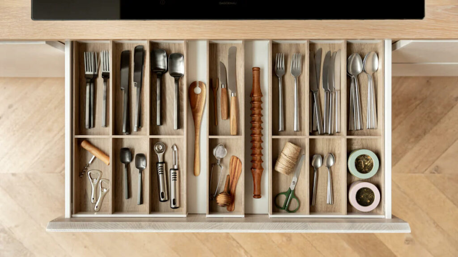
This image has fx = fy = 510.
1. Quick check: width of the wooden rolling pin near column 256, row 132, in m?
Approximately 0.025 m.
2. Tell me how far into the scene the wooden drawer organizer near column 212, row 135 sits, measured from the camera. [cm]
I'd estimate 127.4 cm.
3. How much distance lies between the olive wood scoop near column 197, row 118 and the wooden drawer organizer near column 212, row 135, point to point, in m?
Approximately 0.067 m.
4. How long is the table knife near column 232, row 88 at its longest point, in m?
Estimated 0.226 m.
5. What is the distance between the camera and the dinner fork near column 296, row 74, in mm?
It's 1298 mm away.
